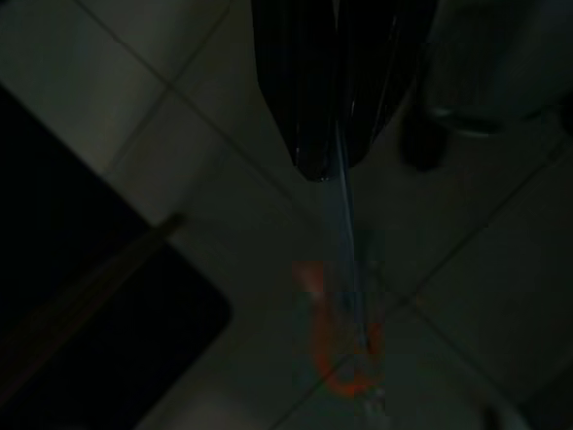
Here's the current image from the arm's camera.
How far does the camera sit from point [406, 309]? Reply in plain English.
The distance from the camera to point [406, 309] comes out to 71.2 cm.

How far does the camera sit from point [309, 153]? Reply in plain English.
The distance from the camera to point [309, 153] comes out to 9.1 cm.

How far does the camera sit from point [144, 53]? Reply in plain English.
The distance from the camera to point [144, 53] comes out to 74.7 cm.

How far does the camera sit from point [124, 164]? Reply in plain English.
The distance from the camera to point [124, 164] comes out to 75.8 cm.

